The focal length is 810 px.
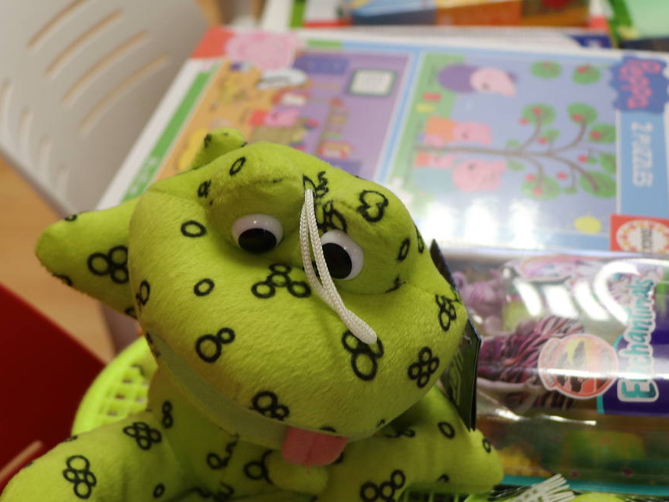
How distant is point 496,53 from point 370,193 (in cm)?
61

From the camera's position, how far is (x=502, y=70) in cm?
86

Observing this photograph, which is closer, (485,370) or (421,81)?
(485,370)

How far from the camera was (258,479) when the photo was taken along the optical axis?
0.41 meters

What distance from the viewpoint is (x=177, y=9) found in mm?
1111

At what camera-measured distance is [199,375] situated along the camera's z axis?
1.07 ft

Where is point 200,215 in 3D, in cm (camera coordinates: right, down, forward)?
(-6, -1, 35)

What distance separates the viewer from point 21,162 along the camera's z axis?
30.7 inches

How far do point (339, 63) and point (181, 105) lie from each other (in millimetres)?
175

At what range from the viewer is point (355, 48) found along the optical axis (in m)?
0.90

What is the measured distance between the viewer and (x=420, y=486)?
17.2 inches

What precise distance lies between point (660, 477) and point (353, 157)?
0.40 m

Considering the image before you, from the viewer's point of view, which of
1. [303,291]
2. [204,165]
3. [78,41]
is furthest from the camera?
[78,41]

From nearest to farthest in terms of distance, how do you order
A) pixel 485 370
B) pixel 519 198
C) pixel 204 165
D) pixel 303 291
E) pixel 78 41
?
pixel 303 291 < pixel 204 165 < pixel 485 370 < pixel 519 198 < pixel 78 41

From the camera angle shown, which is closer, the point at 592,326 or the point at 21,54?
the point at 592,326

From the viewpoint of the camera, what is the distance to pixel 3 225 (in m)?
1.70

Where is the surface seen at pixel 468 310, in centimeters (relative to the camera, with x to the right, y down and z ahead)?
(8, 4, 50)

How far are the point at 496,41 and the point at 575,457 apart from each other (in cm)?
55

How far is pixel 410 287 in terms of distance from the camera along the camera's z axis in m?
0.34

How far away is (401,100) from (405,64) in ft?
0.22

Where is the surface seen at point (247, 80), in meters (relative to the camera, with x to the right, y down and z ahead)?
(-0.09, -0.18, 0.87)

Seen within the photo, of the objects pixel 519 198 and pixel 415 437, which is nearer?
pixel 415 437

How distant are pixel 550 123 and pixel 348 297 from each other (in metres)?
0.53
